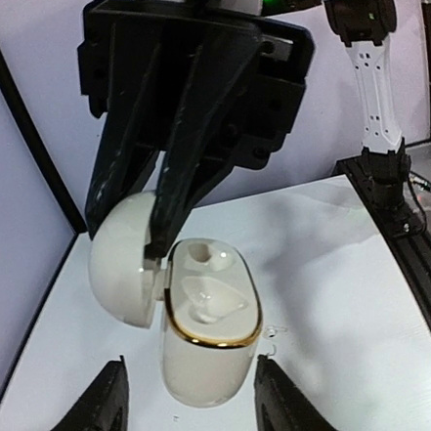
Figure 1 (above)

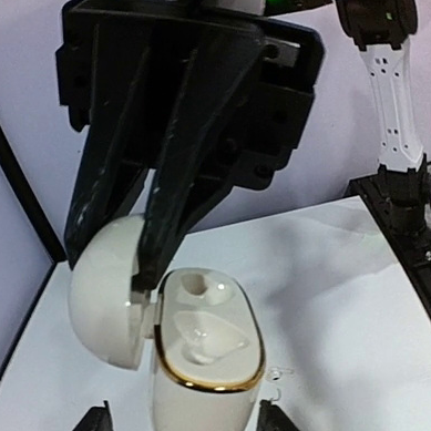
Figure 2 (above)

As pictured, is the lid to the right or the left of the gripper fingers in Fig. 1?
left
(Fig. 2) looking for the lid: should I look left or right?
left
